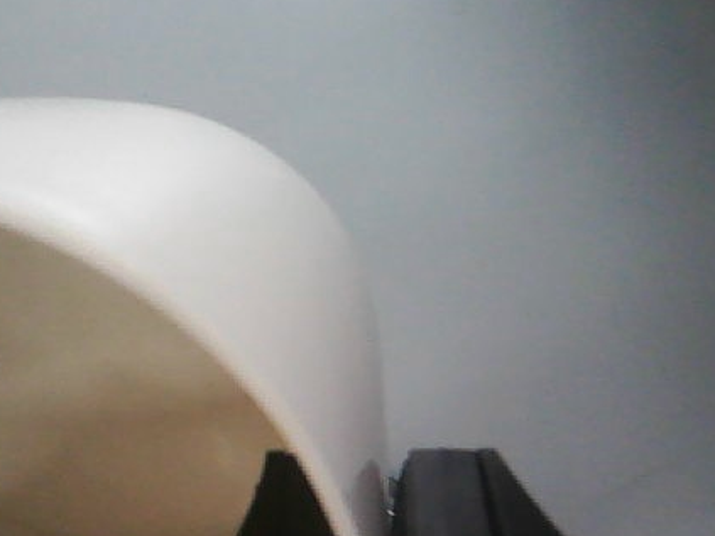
Q1. How far back from the lens is the point at x=338, y=276? Use a full sentence.
A1. The distance from the camera to the point at x=338, y=276 is 13.1 centimeters.

Q2. How far back from the lens is the point at x=71, y=487? Use a full sentence.
A2. The distance from the camera to the point at x=71, y=487 is 16.8 centimeters.

Q3. How far back from the lens is the white bin at x=163, y=178? Use a full sentence.
A3. The distance from the camera to the white bin at x=163, y=178 is 9.1 centimeters.

Q4. How far back from the lens is the point at x=458, y=496? Use a full sentence.
A4. The distance from the camera to the point at x=458, y=496 is 9.4 centimeters.

Q5. How far back from the lens is the point at x=171, y=185? Use a full sentence.
A5. The distance from the camera to the point at x=171, y=185 is 9.1 centimeters.

Q6. How far back from the lens is the point at x=71, y=497? Use a full sentence.
A6. The distance from the camera to the point at x=71, y=497 is 16.9 centimeters.

